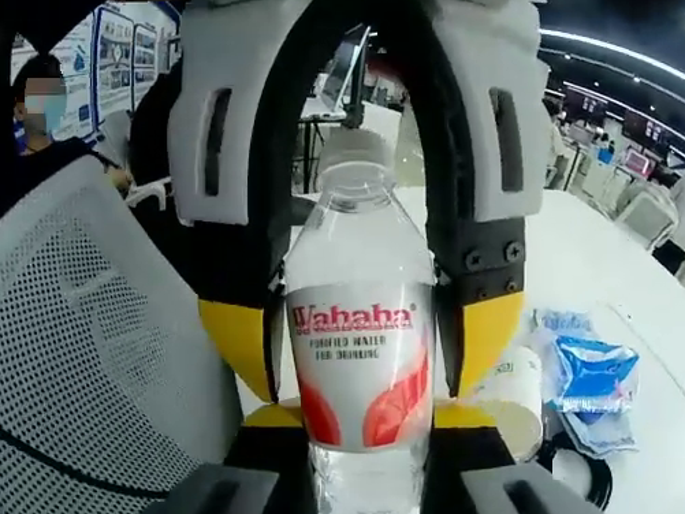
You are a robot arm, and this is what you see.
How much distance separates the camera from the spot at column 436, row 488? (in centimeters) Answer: 6.0 centimetres
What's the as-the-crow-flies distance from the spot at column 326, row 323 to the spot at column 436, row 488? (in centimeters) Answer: 6.1 centimetres
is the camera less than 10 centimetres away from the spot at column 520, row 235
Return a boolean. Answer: true
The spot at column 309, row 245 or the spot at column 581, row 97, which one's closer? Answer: the spot at column 309, row 245
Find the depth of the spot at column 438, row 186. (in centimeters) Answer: 7.3 centimetres
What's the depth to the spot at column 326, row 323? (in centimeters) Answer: 7.7 centimetres
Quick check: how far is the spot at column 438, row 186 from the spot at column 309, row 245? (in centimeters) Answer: 4.1 centimetres
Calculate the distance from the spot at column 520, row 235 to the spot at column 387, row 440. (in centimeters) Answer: 6.8 centimetres
